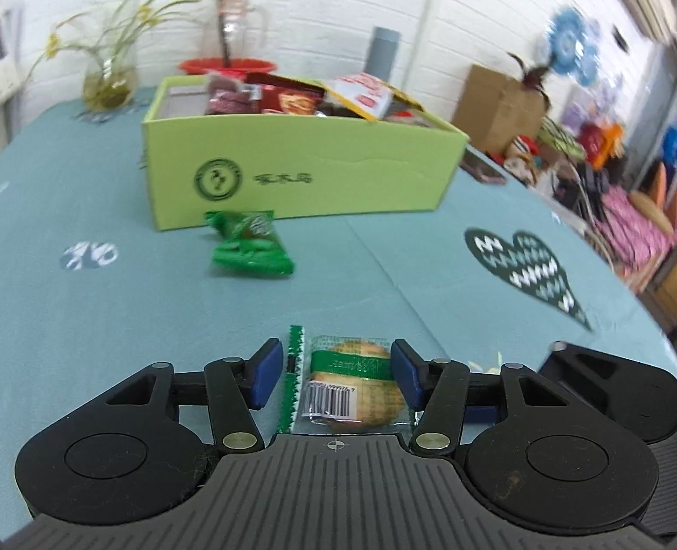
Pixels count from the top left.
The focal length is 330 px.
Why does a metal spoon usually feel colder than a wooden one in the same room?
Metal conducts heat away from your hand faster than wood does.
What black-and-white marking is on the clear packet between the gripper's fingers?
A barcode
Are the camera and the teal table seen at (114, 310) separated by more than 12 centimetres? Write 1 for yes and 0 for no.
1
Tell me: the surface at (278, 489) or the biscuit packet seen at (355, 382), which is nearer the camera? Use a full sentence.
In the depth comparison of the surface at (278, 489) and the biscuit packet seen at (355, 382), the closer one is the surface at (278, 489).
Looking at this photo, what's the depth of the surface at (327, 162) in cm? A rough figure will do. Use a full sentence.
The camera is separated from the surface at (327, 162) by 25 centimetres.
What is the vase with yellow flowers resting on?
The vase is on the blue-green table.
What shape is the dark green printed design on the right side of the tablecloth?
It is shaped like a heart.
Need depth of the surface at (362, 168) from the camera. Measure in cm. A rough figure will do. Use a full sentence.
Along the camera's viewing axis, the surface at (362, 168) is 26 centimetres out.
